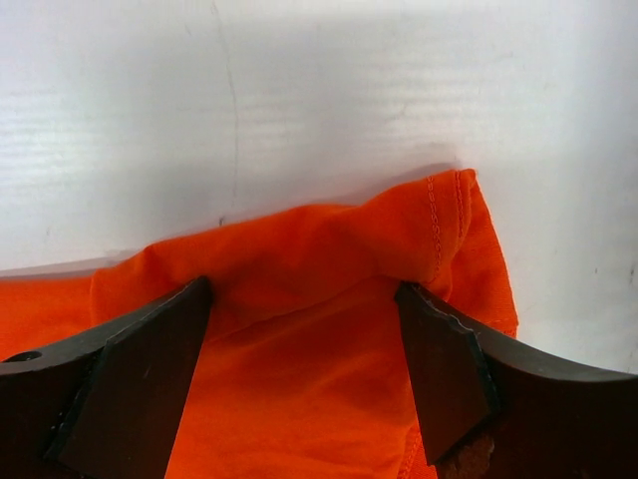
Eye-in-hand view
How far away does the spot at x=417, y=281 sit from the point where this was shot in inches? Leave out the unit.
5.3
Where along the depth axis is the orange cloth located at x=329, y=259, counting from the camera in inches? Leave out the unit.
5.3
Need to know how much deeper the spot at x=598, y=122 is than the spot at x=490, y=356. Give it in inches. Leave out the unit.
2.1
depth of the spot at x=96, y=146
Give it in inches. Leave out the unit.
5.3
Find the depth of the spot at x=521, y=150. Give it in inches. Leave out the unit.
5.2
